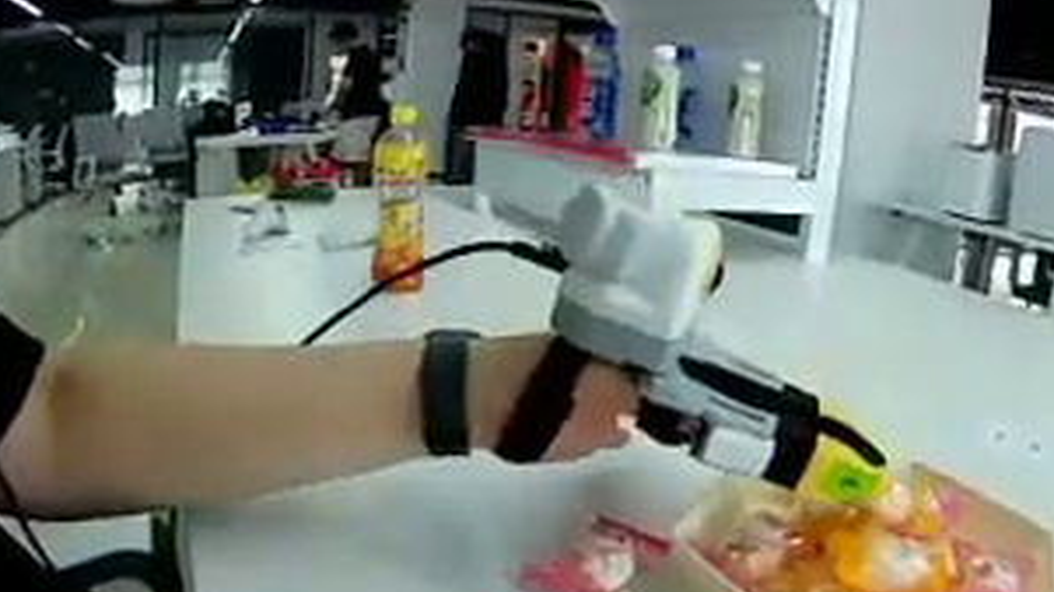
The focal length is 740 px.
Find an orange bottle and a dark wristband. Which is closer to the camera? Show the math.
Orange bottle: pixel (400, 162), depth ≈ 79.3 cm
Dark wristband: pixel (446, 436), depth ≈ 36.8 cm
Depths: 36.8 < 79.3
Answer: dark wristband
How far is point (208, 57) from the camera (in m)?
5.517
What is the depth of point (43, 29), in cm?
455.6
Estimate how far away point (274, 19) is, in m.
5.677
